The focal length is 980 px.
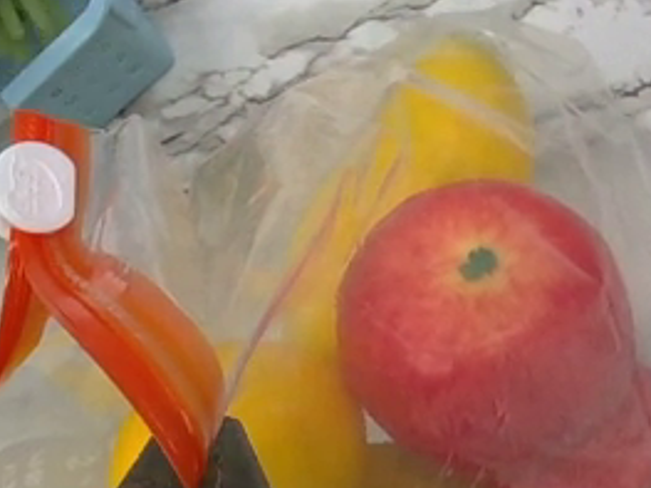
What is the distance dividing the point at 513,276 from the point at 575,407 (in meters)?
0.04

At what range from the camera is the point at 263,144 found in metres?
0.44

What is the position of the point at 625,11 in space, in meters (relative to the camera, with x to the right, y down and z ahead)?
(0.121, -0.094, 0.413)

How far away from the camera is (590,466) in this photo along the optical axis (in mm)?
272

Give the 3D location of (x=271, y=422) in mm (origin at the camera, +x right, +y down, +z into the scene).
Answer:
(-15, 49, 265)

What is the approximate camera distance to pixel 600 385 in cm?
26.4

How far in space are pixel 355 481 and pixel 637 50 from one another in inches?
9.04

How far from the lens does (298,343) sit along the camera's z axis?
290 millimetres

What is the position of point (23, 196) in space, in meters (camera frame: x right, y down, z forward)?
(-0.048, -0.007, 0.150)

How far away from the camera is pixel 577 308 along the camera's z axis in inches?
9.98

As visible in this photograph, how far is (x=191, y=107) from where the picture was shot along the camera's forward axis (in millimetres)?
470

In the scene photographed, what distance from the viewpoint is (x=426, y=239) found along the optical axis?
262mm

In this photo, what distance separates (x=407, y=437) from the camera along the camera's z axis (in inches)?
10.42

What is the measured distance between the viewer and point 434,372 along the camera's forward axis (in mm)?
249

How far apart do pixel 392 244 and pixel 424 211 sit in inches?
0.48
